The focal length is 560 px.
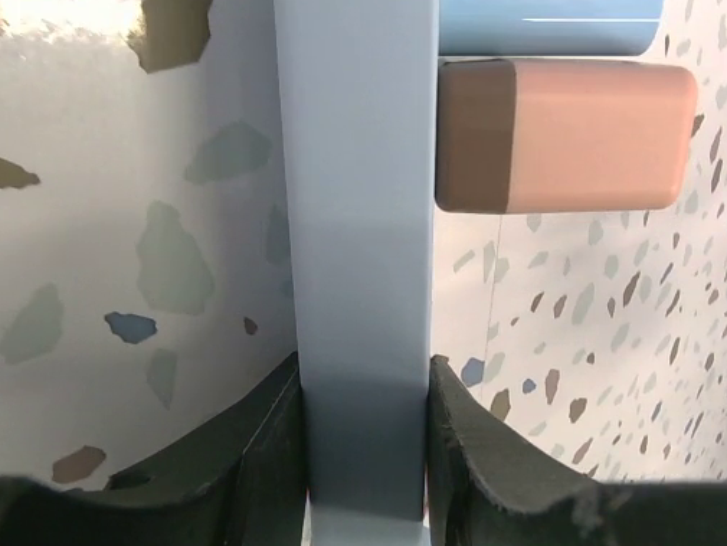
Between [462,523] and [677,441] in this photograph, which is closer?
[462,523]

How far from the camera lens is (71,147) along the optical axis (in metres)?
0.105

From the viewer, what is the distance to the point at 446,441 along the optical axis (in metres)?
0.094

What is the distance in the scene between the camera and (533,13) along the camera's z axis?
0.102 m

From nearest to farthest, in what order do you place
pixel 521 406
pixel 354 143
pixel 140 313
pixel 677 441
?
pixel 354 143
pixel 140 313
pixel 521 406
pixel 677 441

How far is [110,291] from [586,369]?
0.239 meters

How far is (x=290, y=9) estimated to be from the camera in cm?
8.9

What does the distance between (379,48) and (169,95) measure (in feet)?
0.151

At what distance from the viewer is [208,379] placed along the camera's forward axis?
13.8 centimetres

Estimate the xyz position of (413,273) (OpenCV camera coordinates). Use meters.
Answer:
(0.010, 0.000, 0.107)

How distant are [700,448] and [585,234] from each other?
15.15 inches

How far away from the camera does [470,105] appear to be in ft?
0.328

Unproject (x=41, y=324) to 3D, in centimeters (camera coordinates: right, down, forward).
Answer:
(-6.1, 1.0, 11.0)

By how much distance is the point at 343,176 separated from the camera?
10.0 cm

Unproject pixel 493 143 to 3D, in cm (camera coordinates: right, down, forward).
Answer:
(2.4, -2.4, 10.2)

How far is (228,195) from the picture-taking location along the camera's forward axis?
0.127 metres

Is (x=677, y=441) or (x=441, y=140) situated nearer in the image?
(x=441, y=140)

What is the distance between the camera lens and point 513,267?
21.0 centimetres

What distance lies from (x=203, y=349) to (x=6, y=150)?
0.058 metres

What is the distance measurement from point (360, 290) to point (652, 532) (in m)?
0.080

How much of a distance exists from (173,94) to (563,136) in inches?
3.00

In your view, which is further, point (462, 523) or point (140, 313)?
point (140, 313)

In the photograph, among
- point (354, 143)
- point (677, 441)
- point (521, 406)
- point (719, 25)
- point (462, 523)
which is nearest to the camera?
point (462, 523)
